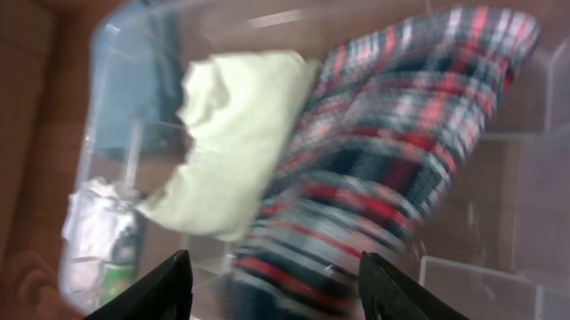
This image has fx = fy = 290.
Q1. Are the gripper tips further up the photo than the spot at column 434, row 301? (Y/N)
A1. Y

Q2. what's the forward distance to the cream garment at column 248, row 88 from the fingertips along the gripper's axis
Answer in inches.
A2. about 7.5 in

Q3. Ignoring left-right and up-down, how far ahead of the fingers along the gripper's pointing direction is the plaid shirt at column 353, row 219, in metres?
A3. about 0.047 m

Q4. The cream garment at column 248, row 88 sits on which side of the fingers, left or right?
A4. left

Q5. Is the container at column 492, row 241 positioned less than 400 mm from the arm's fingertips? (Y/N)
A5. Y

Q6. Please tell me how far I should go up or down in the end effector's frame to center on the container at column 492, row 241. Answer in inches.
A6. down by 3.1 in

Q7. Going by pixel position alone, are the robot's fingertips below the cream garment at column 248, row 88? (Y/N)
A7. Y

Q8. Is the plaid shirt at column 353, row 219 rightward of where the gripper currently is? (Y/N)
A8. Y

